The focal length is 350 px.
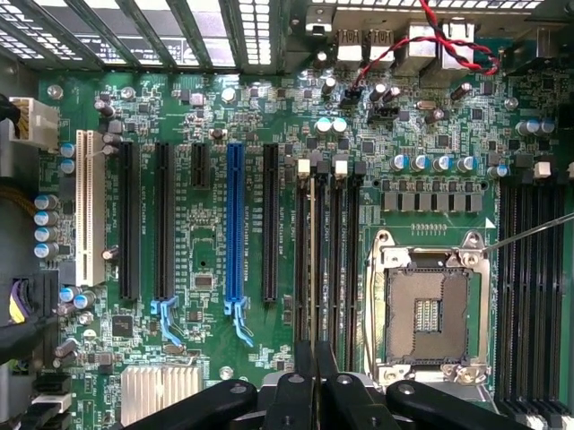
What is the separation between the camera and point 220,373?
21.3 centimetres

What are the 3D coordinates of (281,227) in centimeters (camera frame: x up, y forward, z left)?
(-0.5, 21.3, 0.3)

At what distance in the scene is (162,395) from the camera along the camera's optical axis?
20.7cm

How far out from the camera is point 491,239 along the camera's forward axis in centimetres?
21.7

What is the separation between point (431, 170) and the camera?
0.215 m

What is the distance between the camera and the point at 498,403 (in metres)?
0.216

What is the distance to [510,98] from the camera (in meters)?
0.214

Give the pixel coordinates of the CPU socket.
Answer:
[429,309]

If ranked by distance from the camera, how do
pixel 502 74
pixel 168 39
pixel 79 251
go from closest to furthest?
pixel 168 39
pixel 79 251
pixel 502 74

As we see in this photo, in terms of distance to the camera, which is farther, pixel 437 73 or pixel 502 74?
pixel 502 74

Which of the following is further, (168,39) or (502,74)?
(502,74)

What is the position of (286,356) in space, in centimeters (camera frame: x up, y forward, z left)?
(-8.3, 21.4, 0.0)

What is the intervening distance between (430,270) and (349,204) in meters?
0.064

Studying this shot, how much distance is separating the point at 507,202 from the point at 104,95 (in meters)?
0.250

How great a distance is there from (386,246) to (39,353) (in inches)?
8.09

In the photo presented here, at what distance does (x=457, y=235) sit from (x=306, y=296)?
0.330 ft

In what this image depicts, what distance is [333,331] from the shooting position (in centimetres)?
21.3

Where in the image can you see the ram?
[311, 269]

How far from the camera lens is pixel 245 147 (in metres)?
0.212
